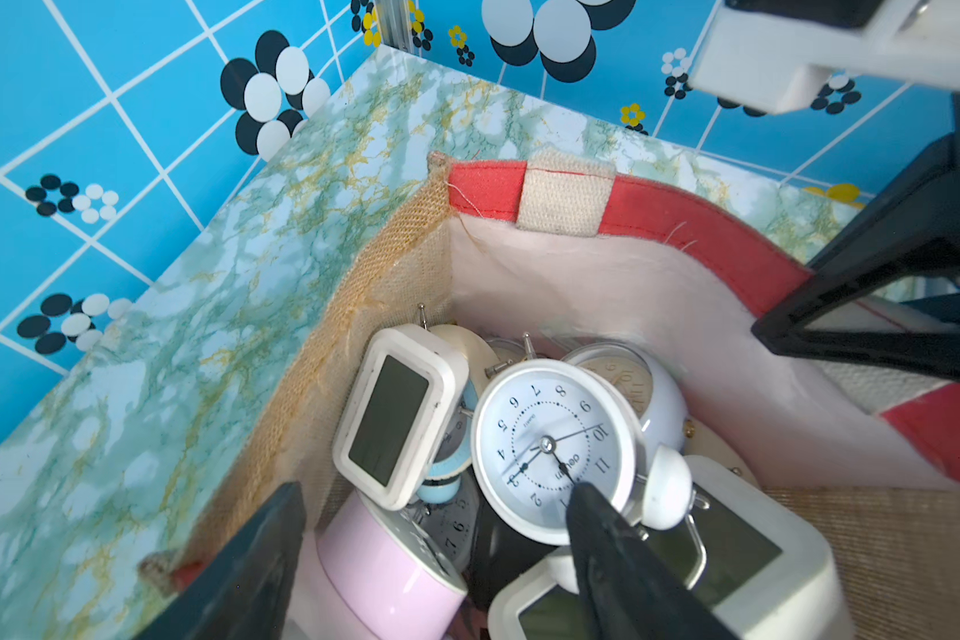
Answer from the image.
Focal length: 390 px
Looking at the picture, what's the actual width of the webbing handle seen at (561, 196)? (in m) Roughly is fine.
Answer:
0.04 m
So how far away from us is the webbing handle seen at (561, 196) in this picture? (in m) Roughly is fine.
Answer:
0.18 m
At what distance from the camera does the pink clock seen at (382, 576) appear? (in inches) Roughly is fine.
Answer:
8 in
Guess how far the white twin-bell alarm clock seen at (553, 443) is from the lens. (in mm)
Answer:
195 mm
